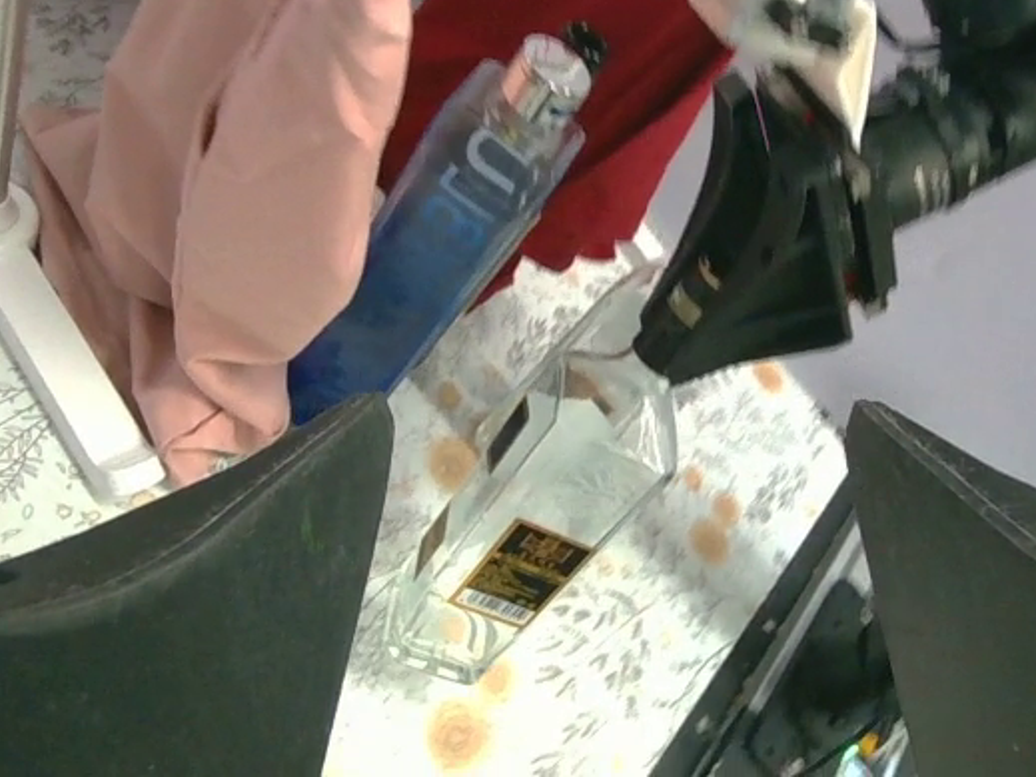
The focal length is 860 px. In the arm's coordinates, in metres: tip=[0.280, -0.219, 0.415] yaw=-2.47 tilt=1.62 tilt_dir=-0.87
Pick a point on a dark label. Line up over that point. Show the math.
Dark label: pixel (521, 576)
Spot straight below the gripper: below the image
Offset right in the image ≈ 0.110 m
Offset up in the image ≈ 0.105 m
Image right, in the arm's axes = (cos(yaw), sin(yaw)) = (cos(-2.47), sin(-2.47)) = (-0.783, -0.622)
Image up, in the arm's axes = (-sin(yaw), cos(yaw)) = (0.622, -0.783)
Move = offset right × image right + offset up × image up = 0.110 × (-0.783, -0.622) + 0.105 × (0.622, -0.783) = (-0.021, -0.151) m
Target = tip + move = (0.280, -0.219) + (-0.021, -0.151) = (0.259, -0.370) m
Length of the move = √((-0.021)² + (-0.151)²) = 0.152 m
Lined up before moving (within 0.02 m)? 0.152 ≥ 0.02, so no
